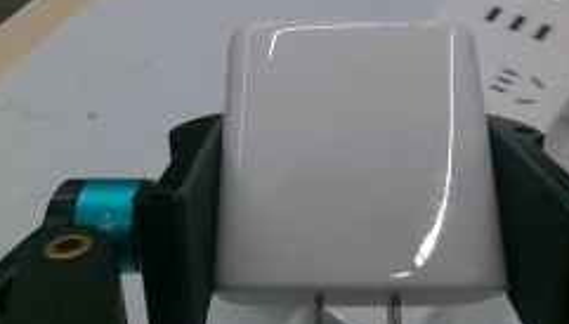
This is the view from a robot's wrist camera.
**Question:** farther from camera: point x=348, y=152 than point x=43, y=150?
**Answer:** No

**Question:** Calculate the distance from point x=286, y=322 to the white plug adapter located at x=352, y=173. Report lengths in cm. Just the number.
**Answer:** 17.4

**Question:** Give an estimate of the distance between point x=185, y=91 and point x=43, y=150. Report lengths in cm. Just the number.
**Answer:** 9.4

